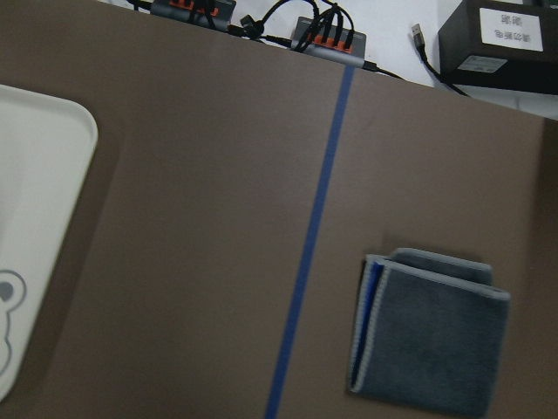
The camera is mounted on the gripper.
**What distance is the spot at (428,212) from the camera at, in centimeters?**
About 38.9 centimeters

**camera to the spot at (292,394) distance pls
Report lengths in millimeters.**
About 341 millimeters

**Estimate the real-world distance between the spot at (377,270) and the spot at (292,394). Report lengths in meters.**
About 0.129 meters

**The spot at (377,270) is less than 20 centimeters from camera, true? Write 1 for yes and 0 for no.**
0

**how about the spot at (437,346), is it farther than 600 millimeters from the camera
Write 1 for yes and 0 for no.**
0

